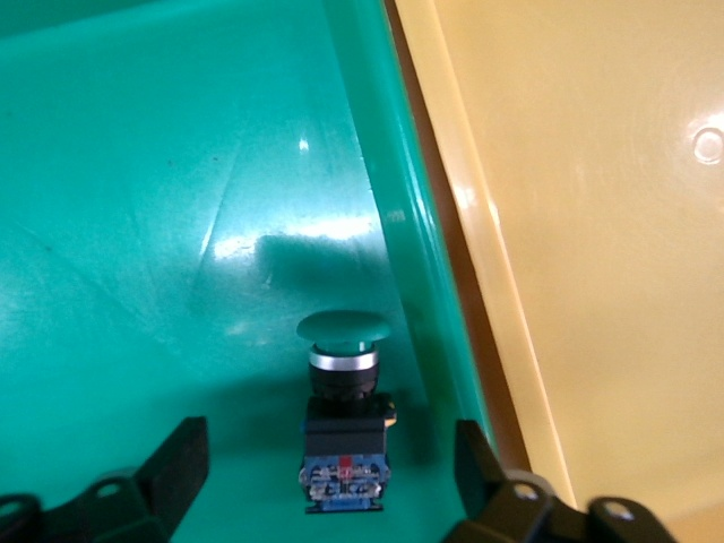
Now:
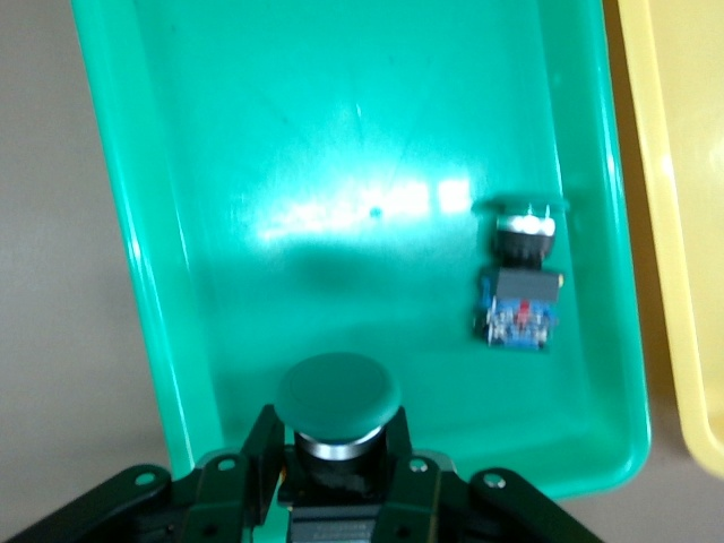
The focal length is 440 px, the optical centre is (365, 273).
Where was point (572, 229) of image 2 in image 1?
[415, 343]
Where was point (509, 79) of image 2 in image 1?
[318, 171]
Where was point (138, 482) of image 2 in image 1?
on the gripper
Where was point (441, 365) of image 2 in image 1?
[275, 520]
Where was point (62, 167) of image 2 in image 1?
out of view
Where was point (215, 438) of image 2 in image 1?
out of view
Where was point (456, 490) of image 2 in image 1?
on the gripper
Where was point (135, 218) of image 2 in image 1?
out of view
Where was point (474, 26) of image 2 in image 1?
[268, 112]
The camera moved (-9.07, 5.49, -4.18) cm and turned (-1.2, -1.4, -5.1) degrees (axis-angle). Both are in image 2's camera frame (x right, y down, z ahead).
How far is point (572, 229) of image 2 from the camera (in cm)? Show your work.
In image 1: (415, 343)
Lens distortion: small
Corrected for the turn = (415, 343) rotated by (1.2, 1.4, 5.1) degrees = (420, 338)
Parallax in x = 420 - 572 = -152 px
Pixels from centre = 420 - 365 = 55 px
Depth = (focal length * move right - pixels from centre * move ahead) / parallax = (440 * (-9.07) - 55 * (-4.18)) / (-152) = (-3990.8 - (-229.9)) / (-152) = -3760.9 / (-152) = 24.7 cm
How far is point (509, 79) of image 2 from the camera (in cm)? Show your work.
In image 1: (318, 171)
Lens distortion: small
Corrected for the turn = (318, 171) rotated by (1.2, 1.4, 5.1) degrees = (338, 158)
Parallax in x = 338 - 509 = -171 px
Pixels from centre = 338 - 365 = -27 px
Depth = (focal length * move right - pixels from centre * move ahead) / parallax = (440 * (-9.07) - (-27) * (-4.18)) / (-171) = (-3990.8 - 112.86) / (-171) = -4103.66 / (-171) = 24.0 cm
